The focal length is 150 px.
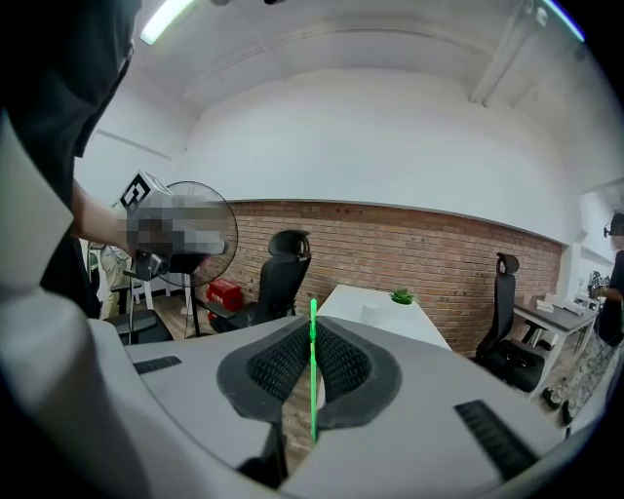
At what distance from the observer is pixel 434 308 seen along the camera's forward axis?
3.348 feet

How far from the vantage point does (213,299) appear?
1454 mm

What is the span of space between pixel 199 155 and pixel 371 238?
2.446 m

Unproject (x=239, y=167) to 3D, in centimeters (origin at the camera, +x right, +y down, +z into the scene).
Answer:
(-79.2, -85.2, 137.3)

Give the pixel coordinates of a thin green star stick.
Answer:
(313, 371)

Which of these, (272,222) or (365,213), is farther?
(272,222)

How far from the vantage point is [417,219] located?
106.3 centimetres

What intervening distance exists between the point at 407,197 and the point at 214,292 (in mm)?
2068

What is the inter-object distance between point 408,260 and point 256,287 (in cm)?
149.7

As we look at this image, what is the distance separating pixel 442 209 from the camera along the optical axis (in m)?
0.889

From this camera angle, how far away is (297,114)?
1.156m

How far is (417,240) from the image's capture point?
1068 millimetres

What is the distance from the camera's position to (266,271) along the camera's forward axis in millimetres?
692

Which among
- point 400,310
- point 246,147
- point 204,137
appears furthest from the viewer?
point 204,137

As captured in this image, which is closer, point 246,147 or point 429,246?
point 429,246

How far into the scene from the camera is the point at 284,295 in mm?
970

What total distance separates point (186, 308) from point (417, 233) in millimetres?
2982

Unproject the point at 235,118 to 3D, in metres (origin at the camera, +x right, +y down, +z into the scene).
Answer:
(-0.967, -1.595, 1.360)
